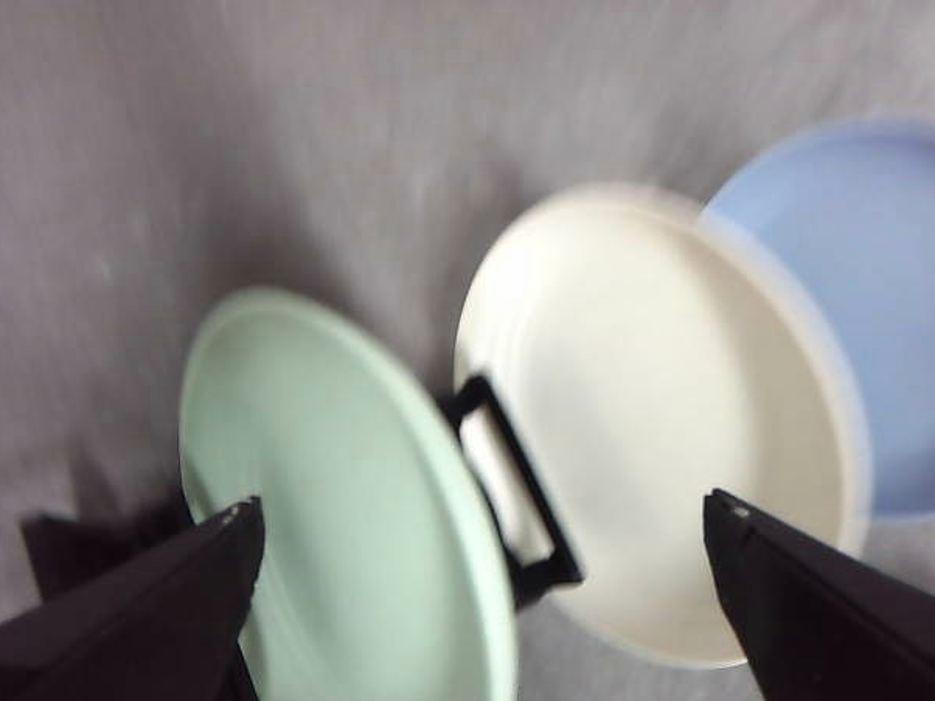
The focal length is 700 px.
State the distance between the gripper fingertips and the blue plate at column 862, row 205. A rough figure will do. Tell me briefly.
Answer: The blue plate at column 862, row 205 is 0.31 m away.
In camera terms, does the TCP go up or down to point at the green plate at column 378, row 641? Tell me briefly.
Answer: Head down to aim at the green plate at column 378, row 641.
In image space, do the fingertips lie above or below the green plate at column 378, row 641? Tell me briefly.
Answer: The fingertips appear above the green plate at column 378, row 641 in the picture.
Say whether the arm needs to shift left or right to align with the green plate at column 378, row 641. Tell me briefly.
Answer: Looks like left.
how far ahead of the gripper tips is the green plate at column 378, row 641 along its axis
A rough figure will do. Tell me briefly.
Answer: 0.10 m in the pointing direction.
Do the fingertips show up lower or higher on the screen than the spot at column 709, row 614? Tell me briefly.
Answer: The fingertips are higher in the shot.
